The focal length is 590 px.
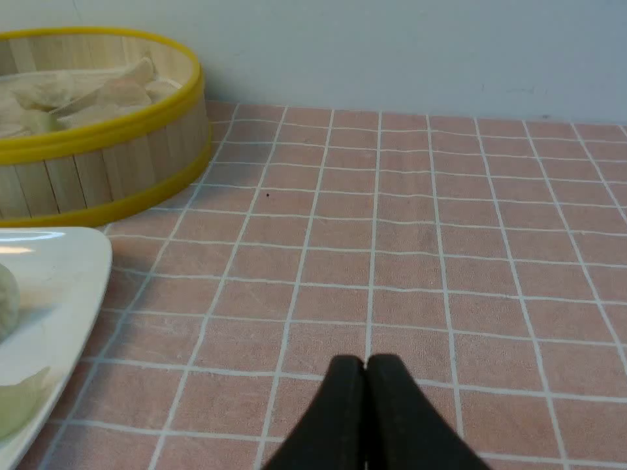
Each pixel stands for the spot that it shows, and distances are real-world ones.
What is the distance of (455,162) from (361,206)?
115mm

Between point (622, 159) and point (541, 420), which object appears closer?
point (541, 420)

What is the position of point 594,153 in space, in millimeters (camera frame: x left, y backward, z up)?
(-257, -532, 75)

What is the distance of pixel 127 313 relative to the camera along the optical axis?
35.9 centimetres

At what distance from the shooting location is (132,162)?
0.435 metres

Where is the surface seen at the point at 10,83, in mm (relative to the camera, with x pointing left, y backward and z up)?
(287, -585, 143)

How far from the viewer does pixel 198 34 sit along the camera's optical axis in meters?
0.593

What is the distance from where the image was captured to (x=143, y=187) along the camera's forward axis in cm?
44.9

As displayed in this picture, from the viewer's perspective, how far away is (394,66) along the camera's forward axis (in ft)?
1.911

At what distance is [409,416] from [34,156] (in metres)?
0.373

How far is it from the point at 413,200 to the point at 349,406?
15.20 inches

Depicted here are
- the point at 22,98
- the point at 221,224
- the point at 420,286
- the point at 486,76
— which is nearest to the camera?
the point at 420,286

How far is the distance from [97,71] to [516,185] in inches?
16.55

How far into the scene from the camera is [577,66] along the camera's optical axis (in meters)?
0.559

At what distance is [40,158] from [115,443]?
20.5 cm

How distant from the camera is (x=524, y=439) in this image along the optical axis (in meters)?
0.282

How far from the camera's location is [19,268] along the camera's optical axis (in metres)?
0.384

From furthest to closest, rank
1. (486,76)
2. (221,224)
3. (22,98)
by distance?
(486,76)
(22,98)
(221,224)

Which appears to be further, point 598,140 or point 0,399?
point 598,140

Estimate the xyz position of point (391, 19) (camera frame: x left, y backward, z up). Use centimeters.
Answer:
(-7.3, -55.9, 20.2)

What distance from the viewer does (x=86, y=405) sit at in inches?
11.90

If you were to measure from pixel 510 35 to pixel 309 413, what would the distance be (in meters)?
0.540

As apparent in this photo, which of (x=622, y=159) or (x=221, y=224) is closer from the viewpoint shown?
(x=221, y=224)
